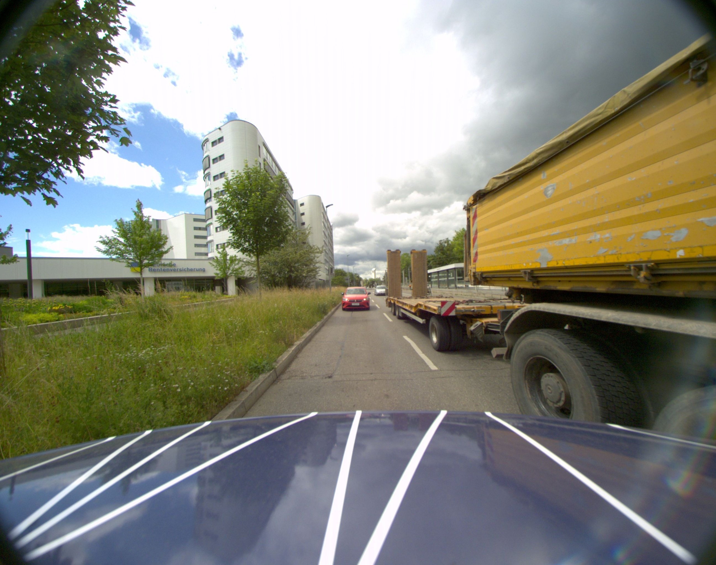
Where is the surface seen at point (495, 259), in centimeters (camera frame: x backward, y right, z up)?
(-287, 155, 29)

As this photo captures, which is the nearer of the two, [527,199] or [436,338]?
[527,199]

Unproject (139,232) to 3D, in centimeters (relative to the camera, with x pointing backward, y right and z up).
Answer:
(-1565, -1366, 330)

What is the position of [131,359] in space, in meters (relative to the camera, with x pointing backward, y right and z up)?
(-4.82, -4.36, -1.42)

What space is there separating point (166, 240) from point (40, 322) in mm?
7972

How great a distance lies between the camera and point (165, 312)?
600 cm

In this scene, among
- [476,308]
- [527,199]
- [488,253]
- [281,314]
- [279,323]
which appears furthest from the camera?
[281,314]

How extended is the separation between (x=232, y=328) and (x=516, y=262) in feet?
19.2

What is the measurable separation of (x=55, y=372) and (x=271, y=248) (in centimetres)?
834

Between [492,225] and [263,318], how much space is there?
6.09 meters

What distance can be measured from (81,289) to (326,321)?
2421 inches

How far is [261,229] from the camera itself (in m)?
11.8

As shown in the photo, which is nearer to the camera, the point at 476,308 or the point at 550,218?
the point at 550,218

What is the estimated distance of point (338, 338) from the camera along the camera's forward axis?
8118mm

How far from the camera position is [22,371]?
11.0 ft

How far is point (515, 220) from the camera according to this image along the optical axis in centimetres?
246

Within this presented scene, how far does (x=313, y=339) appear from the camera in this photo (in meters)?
7.92

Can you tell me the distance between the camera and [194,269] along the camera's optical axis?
115ft

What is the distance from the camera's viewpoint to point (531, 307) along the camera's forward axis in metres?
2.66

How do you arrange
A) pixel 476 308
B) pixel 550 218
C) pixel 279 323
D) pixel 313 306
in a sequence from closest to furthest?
pixel 550 218
pixel 476 308
pixel 279 323
pixel 313 306

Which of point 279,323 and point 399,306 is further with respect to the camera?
point 399,306

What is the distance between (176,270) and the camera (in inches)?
1342

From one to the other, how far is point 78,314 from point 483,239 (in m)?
17.7
